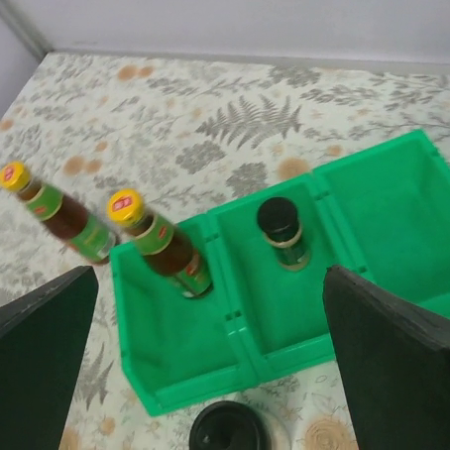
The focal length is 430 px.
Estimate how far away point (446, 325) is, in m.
0.088
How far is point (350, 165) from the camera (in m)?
0.447
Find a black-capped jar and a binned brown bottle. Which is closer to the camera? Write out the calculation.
Black-capped jar: pixel (278, 217), depth: about 40.9 cm
Binned brown bottle: pixel (58, 211), depth: about 48.1 cm
Depths: 40.9 < 48.1
Answer: black-capped jar
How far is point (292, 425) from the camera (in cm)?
41.7
